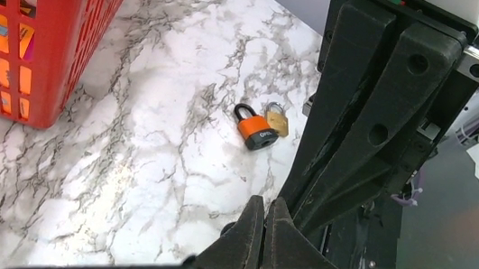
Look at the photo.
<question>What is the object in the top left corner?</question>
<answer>It is a plastic basket with holes in its sides.</answer>
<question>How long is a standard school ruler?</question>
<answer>About 30 cm</answer>
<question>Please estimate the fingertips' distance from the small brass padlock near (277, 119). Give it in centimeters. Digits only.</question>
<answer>39.3</answer>
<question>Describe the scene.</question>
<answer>A black gripper reaches over a white, marble-patterned surface with grey veins. Two padlocks, one orange and black and one brass-coloured, lie near the middle, and part of a red plastic basket shows at the upper left. A grey floor is visible on the right.</answer>
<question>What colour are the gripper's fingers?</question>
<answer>Black</answer>
